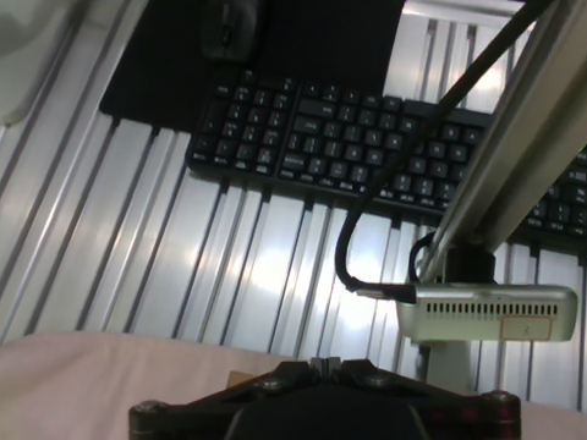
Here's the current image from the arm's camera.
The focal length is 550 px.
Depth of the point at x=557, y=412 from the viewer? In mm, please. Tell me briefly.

410 millimeters from the camera.

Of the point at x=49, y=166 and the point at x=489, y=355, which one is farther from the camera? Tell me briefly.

Farther: the point at x=49, y=166

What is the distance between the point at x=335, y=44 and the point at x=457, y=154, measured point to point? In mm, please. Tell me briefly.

Close to 177 millimeters.

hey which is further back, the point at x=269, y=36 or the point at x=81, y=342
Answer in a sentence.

The point at x=269, y=36 is deeper.

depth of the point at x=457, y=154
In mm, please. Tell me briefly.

Maybe 476 millimeters.

